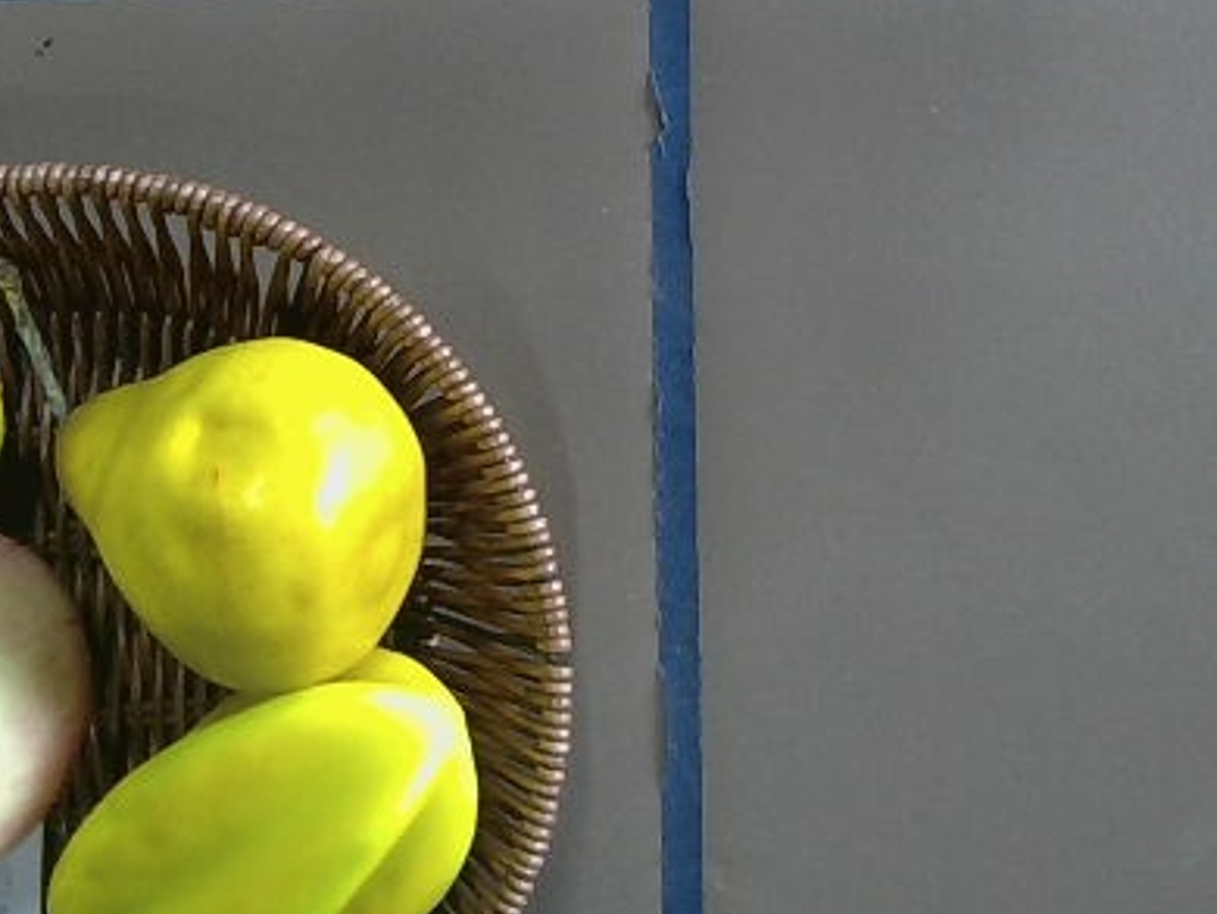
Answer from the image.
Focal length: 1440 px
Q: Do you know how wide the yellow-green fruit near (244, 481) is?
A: 66 mm
